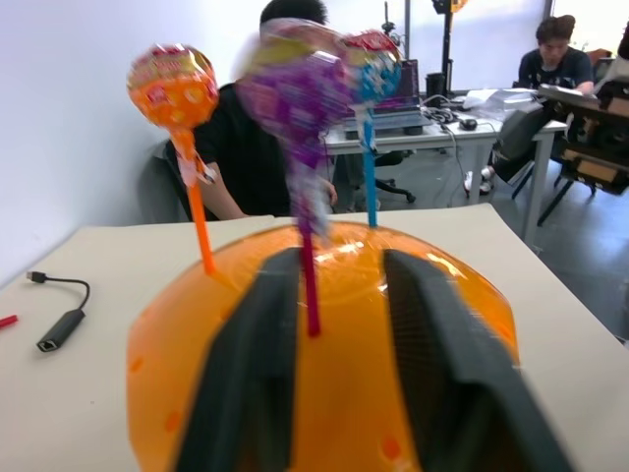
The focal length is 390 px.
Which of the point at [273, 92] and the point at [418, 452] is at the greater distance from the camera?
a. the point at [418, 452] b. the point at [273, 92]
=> b
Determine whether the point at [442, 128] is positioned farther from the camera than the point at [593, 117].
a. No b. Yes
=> b
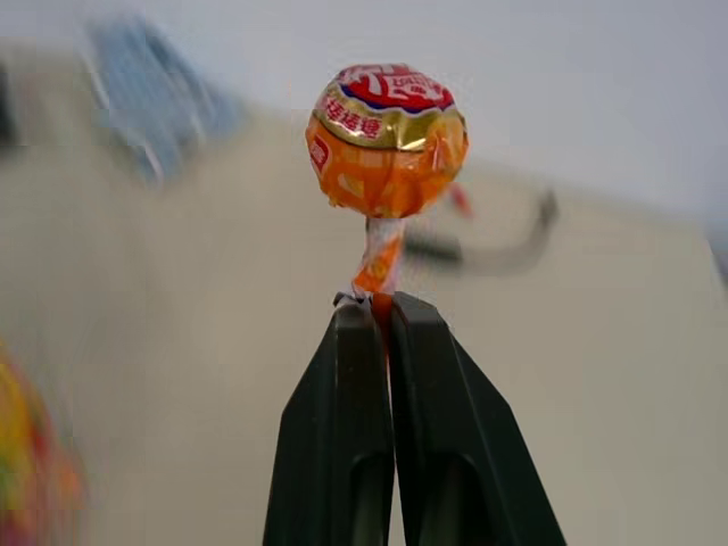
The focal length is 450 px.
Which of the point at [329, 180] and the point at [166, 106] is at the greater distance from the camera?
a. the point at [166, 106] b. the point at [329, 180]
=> a
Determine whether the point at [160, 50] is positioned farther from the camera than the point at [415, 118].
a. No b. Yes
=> b
